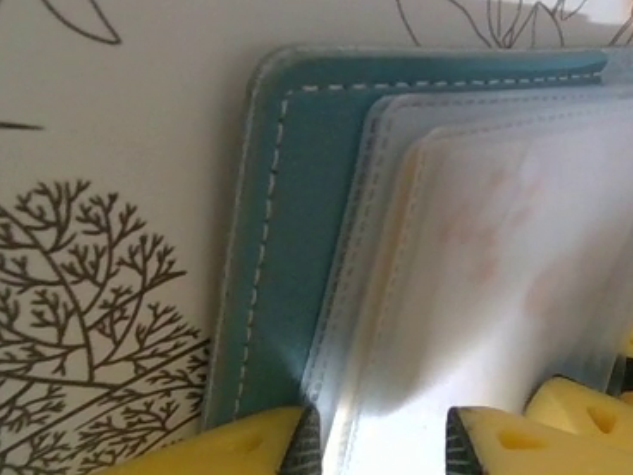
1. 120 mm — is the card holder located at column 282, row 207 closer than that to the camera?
yes
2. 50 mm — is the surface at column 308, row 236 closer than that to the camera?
no
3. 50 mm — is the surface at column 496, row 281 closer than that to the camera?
no
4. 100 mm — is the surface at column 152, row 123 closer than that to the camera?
yes
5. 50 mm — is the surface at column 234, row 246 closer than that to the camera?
no
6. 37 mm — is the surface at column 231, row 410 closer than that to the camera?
no
